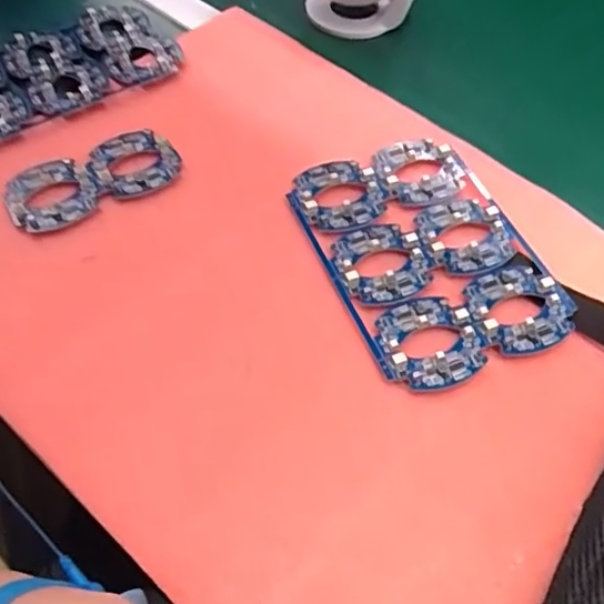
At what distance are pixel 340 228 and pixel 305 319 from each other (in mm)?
79

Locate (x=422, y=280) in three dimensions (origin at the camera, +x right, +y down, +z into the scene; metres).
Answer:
(0.082, -0.014, 0.443)

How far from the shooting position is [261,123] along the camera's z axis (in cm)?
52.8

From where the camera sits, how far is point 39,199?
0.49 m

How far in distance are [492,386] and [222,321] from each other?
0.18 metres

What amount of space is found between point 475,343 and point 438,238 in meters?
0.09

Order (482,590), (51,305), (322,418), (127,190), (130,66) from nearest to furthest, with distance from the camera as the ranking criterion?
(482,590) < (322,418) < (51,305) < (127,190) < (130,66)

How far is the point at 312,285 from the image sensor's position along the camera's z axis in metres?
0.45

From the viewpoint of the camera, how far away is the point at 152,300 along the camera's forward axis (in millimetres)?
452

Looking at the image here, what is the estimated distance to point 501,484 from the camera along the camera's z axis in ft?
1.18

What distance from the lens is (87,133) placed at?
534mm

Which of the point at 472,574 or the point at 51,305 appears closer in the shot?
the point at 472,574

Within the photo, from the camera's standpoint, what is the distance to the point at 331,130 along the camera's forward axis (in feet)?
1.71

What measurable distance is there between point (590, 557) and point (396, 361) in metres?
0.15

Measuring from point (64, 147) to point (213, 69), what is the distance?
0.14 meters

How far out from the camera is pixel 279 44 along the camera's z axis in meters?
0.59

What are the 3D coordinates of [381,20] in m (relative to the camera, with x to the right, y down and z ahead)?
(0.078, -0.271, 0.656)

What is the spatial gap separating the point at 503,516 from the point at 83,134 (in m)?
0.42

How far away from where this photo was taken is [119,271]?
1.521 feet

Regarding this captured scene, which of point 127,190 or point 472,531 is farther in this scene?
point 127,190

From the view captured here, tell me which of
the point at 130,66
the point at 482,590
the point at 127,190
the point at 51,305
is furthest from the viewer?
the point at 130,66

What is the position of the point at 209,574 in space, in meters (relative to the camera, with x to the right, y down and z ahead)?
(-0.049, 0.145, 0.338)
